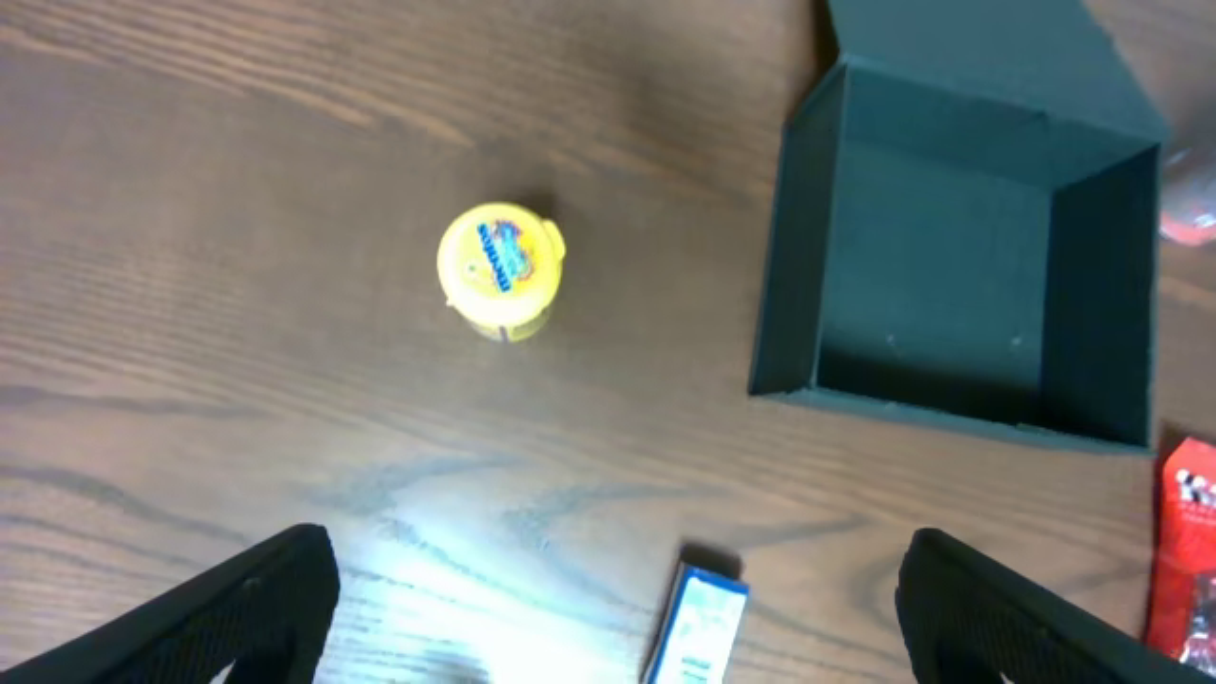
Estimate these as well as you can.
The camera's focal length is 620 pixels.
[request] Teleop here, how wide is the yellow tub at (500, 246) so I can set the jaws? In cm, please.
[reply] 5.6 cm
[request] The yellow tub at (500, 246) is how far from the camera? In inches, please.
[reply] 10.9 in
